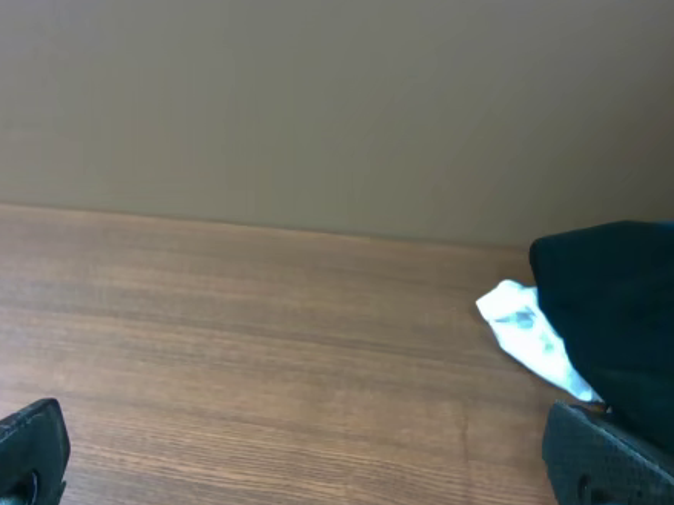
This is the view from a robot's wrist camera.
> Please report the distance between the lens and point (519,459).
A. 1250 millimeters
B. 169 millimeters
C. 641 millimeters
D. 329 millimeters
D. 329 millimeters
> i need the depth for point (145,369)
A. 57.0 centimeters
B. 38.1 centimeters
B. 38.1 centimeters
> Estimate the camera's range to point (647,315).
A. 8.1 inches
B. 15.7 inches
B. 15.7 inches
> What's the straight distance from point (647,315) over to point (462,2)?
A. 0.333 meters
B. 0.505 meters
A. 0.333 meters
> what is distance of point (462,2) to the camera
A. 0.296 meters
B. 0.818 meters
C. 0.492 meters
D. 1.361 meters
C. 0.492 meters
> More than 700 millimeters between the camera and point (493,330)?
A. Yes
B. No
B. No
